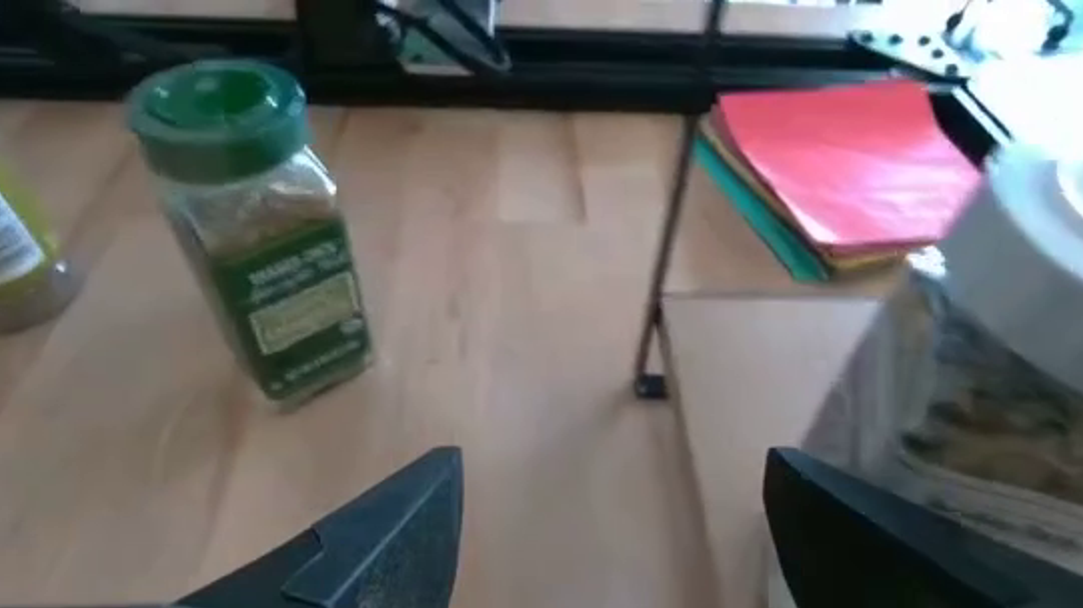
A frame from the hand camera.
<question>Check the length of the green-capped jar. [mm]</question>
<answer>around 109 millimetres</answer>
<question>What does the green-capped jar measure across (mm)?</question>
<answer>The green-capped jar: about 44 millimetres.</answer>
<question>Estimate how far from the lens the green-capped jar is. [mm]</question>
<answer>About 181 millimetres from the camera.</answer>
